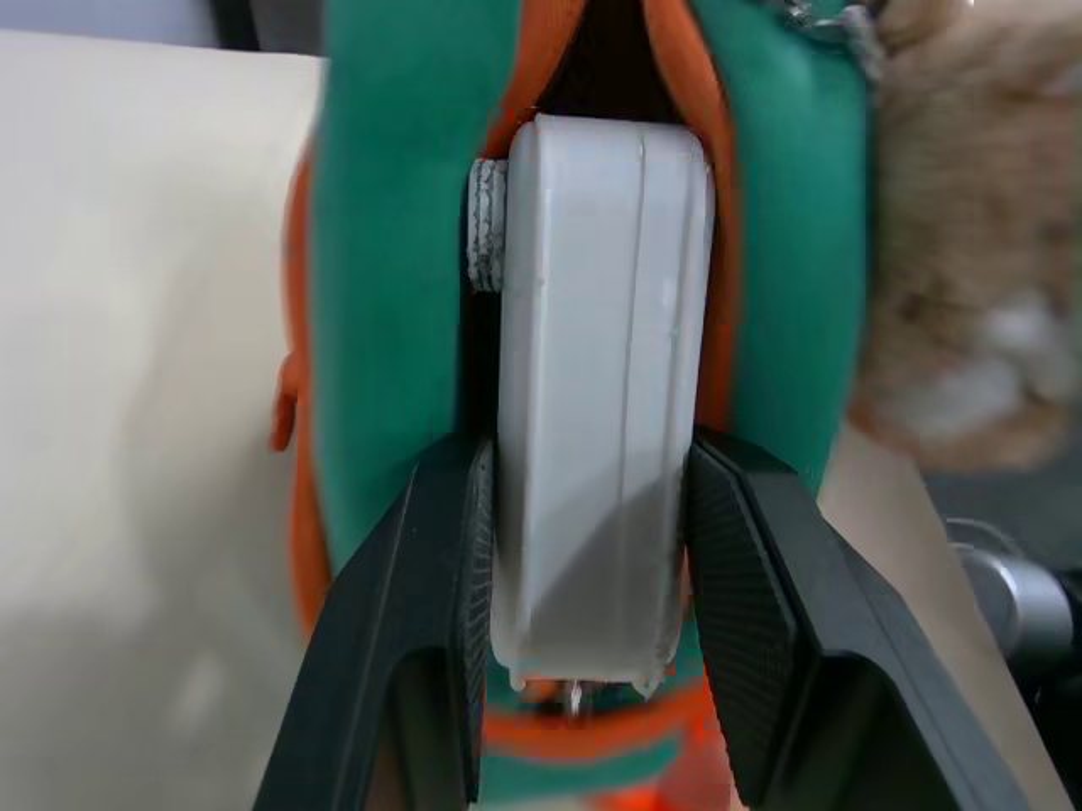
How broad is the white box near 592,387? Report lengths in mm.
About 25 mm.
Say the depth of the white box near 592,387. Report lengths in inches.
It's 3.3 in away.
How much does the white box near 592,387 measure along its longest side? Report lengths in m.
It's about 0.074 m long.
